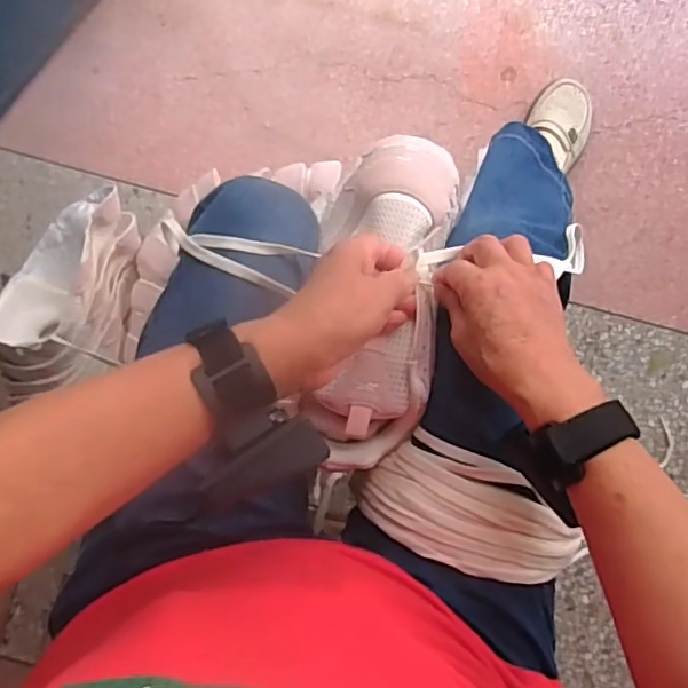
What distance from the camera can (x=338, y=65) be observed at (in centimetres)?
92.5

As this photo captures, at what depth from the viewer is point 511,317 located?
41.3 centimetres

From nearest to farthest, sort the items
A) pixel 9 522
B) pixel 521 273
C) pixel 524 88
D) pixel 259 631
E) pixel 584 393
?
pixel 9 522
pixel 259 631
pixel 584 393
pixel 521 273
pixel 524 88

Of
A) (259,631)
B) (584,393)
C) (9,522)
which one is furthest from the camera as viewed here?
(584,393)

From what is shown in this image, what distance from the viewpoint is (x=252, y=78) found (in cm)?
93.2

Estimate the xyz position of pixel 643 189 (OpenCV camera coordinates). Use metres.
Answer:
(0.425, -0.219, 0.906)

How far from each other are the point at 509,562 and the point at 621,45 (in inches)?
31.39

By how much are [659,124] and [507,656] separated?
771 millimetres

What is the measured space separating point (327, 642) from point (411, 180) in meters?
0.313

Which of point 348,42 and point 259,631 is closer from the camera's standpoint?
point 259,631

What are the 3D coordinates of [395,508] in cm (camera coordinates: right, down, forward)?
(3.8, 11.7, 48.8)

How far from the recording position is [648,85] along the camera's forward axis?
0.916m

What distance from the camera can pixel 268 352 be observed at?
13.99 inches

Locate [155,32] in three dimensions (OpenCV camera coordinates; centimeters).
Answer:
(-26.9, -44.6, 94.2)

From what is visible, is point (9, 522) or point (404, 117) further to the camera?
point (404, 117)

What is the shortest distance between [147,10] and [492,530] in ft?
2.833

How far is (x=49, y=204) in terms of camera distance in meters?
0.942

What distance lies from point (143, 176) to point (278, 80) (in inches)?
9.18

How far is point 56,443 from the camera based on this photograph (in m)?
0.310

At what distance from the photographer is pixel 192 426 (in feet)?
1.121

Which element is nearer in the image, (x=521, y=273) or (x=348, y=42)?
(x=521, y=273)

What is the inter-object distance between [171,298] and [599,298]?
0.635 meters

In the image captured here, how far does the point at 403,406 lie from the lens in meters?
0.483
